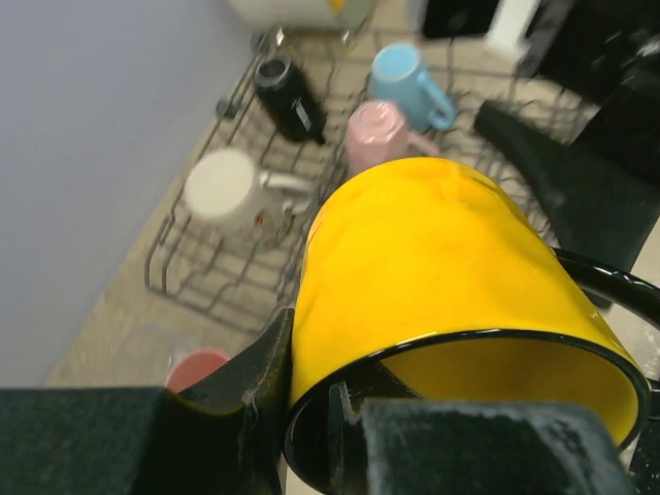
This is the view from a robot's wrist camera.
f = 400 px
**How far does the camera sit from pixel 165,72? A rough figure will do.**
about 23 inches

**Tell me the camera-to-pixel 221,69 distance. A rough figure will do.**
about 27 inches

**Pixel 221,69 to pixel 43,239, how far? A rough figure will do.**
about 15 inches

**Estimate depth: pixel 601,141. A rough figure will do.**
about 8 inches

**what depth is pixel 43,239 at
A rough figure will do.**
about 21 inches

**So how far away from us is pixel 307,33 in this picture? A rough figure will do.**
about 27 inches

